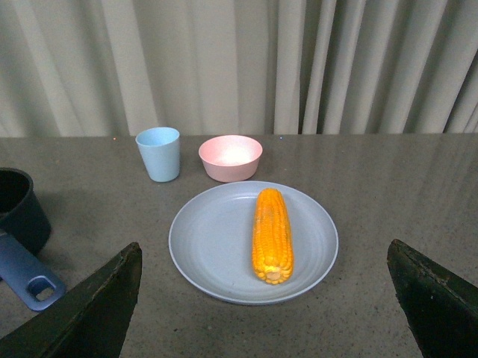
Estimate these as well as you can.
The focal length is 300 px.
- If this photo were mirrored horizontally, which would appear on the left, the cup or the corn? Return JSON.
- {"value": "the corn"}
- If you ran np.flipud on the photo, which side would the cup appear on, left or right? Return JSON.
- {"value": "left"}
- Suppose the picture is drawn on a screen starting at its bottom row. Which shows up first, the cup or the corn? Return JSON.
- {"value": "the corn"}
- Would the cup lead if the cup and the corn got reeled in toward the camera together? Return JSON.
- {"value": "no"}
